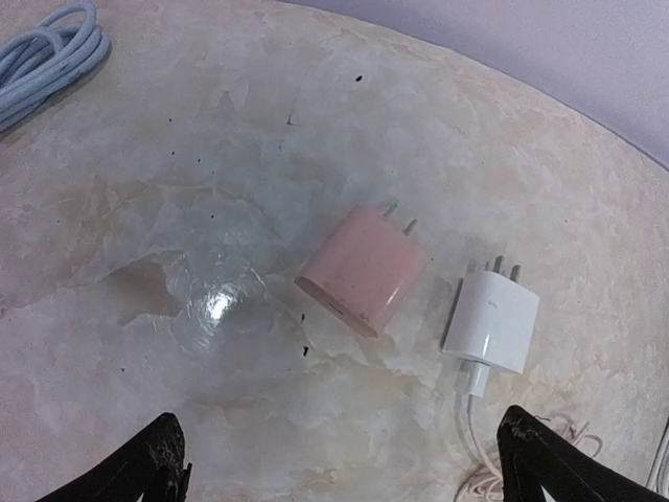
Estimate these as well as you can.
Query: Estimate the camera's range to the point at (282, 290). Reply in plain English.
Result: Seen from the camera, the point at (282, 290) lies at a depth of 16.7 cm.
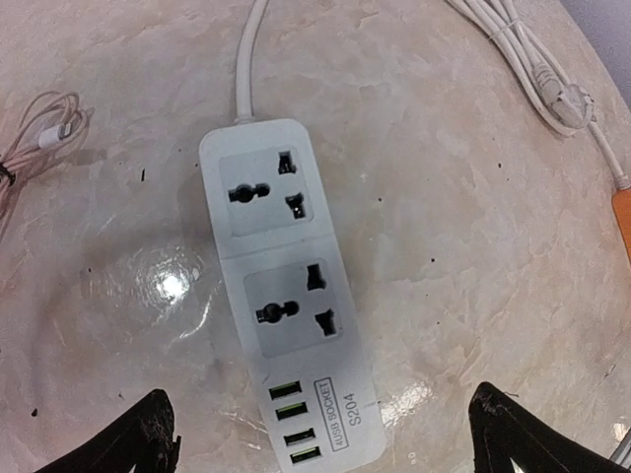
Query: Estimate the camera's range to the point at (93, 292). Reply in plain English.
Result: Seen from the camera, the point at (93, 292) lies at a depth of 14.6 cm.
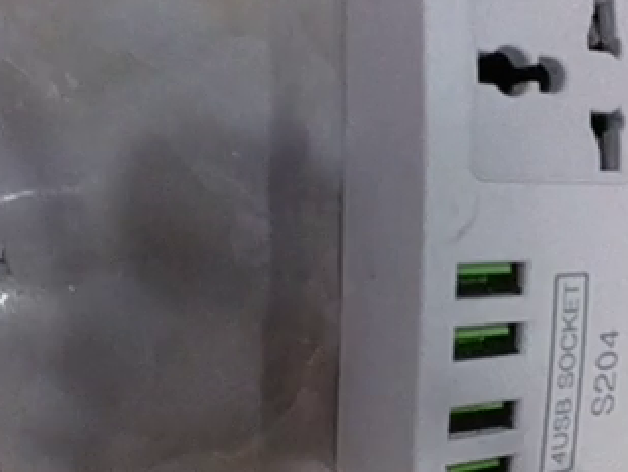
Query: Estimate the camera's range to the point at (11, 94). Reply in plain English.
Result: Seen from the camera, the point at (11, 94) lies at a depth of 11.2 cm.
